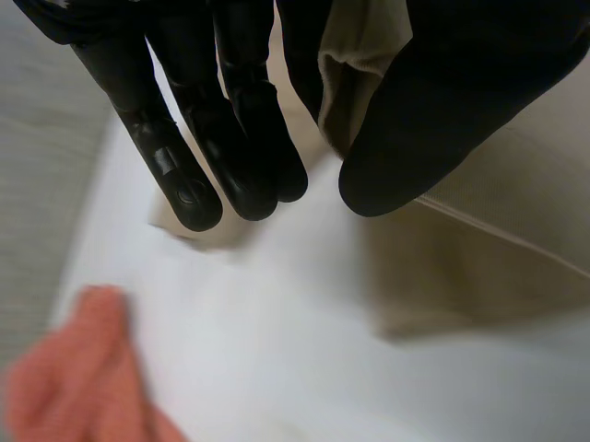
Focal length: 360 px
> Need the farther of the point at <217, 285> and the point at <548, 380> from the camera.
the point at <217, 285>
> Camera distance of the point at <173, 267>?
roughly 14.7 inches
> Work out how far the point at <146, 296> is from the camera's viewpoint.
roughly 15.7 inches
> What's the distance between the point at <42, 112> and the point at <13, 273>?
roughly 11.2 inches
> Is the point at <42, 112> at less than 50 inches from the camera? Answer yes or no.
yes
